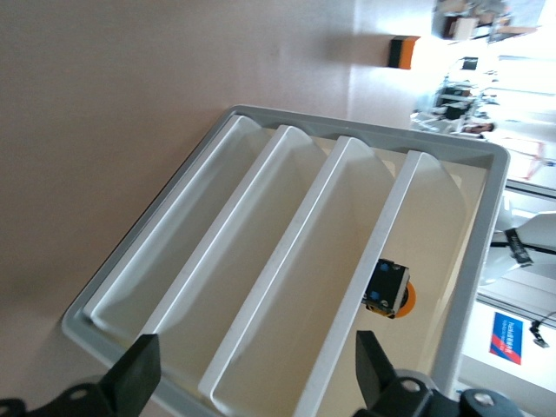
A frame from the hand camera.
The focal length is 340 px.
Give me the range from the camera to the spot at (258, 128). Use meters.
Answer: 0.378 m
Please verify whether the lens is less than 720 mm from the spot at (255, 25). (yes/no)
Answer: yes
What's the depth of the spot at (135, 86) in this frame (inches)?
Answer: 11.2 in
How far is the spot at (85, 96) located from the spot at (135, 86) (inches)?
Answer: 1.8 in
